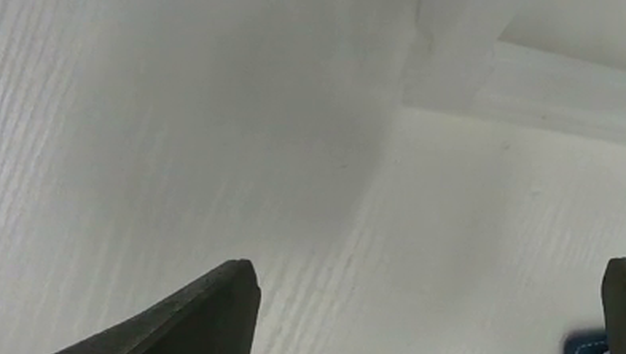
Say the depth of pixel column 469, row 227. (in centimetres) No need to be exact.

23 centimetres or so.

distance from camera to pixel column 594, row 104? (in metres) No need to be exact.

Approximately 0.23 metres.

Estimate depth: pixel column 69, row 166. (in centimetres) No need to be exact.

Around 20 centimetres.

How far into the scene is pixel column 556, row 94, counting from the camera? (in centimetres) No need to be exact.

23 centimetres or so.

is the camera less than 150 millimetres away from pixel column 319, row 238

No.

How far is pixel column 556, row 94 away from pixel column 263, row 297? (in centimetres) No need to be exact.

It comes to 12 centimetres.

